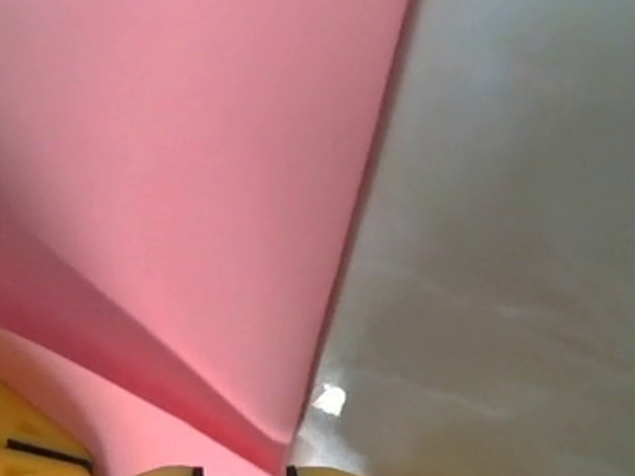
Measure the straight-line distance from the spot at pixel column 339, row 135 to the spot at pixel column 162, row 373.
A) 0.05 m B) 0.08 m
A)

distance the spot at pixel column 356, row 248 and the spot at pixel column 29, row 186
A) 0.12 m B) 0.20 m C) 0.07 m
C)

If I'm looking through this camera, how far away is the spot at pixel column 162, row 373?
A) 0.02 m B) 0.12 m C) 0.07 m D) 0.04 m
B)

